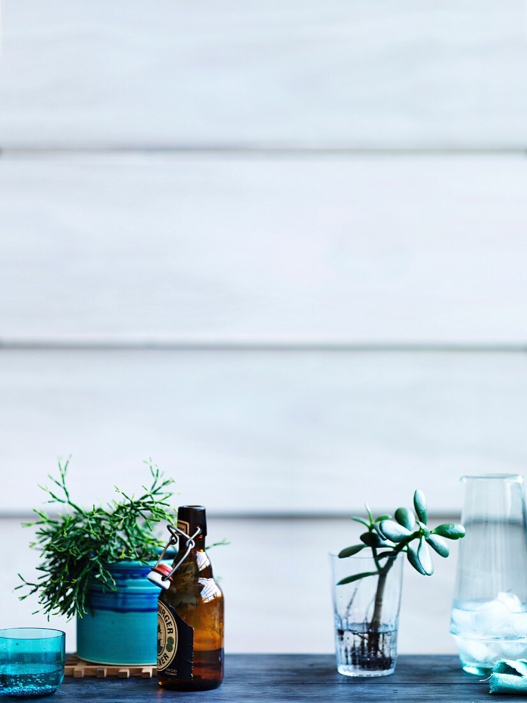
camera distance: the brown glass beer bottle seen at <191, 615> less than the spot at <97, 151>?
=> Yes
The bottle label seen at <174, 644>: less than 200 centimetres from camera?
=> Yes
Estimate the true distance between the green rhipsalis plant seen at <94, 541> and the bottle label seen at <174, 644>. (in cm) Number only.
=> 15.8
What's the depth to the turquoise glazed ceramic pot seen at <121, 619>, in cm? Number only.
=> 130.8
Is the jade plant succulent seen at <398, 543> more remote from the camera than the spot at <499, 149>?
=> No
